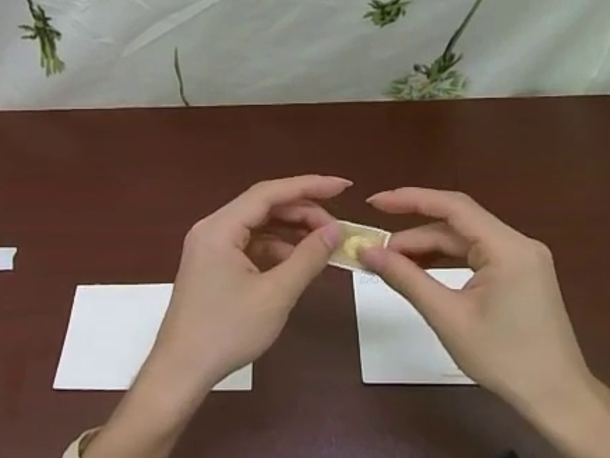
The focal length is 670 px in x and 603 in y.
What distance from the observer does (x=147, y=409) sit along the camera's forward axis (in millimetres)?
313

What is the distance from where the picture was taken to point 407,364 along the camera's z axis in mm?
505

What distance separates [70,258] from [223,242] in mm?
290

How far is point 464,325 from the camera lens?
1.074ft

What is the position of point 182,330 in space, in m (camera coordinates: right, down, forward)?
(-0.057, 0.052, 0.315)

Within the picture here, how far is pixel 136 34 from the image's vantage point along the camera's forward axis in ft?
1.843

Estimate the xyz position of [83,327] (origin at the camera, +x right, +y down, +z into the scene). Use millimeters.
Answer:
(-171, 84, 518)

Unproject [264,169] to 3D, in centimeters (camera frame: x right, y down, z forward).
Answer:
(-4.1, -6.7, 68.5)

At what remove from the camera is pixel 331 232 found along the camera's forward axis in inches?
13.76

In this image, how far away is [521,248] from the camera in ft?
1.049

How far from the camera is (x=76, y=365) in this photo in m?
0.496

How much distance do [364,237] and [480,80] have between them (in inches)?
14.41

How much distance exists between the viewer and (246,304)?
1.041ft

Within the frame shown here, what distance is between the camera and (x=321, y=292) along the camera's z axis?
545 mm
